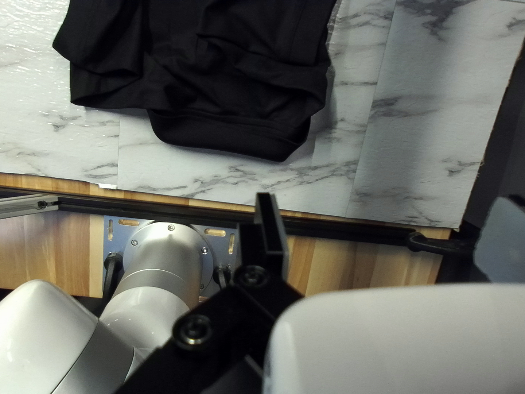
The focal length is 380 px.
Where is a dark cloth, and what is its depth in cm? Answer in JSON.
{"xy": [217, 63], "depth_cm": 44.3}
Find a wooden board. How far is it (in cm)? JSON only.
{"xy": [44, 245], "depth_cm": 54.4}
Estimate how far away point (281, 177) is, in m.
0.502
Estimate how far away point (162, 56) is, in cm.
44.2
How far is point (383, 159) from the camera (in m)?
0.492
